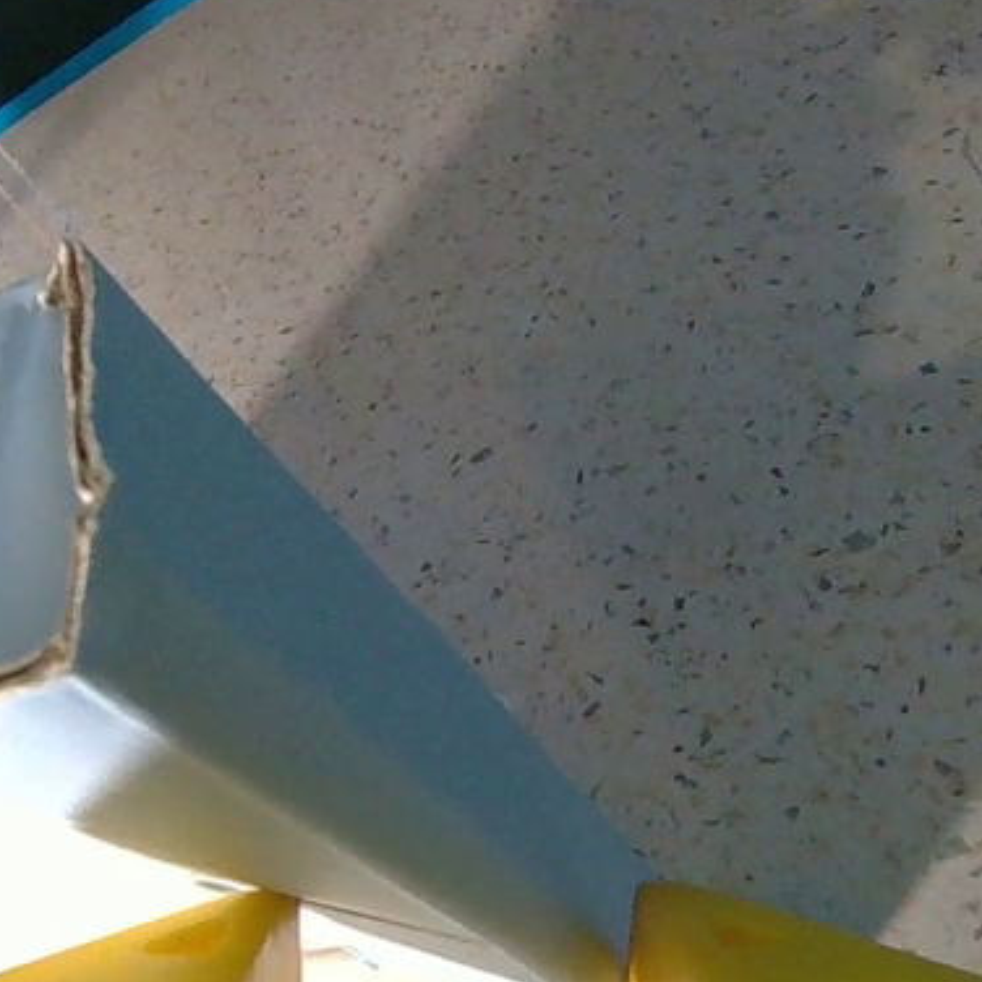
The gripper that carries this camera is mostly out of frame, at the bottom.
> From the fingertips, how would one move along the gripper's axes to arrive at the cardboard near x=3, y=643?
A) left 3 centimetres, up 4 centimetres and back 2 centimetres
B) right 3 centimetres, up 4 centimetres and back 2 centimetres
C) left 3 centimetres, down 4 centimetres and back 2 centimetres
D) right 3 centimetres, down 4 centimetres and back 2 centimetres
A) left 3 centimetres, up 4 centimetres and back 2 centimetres
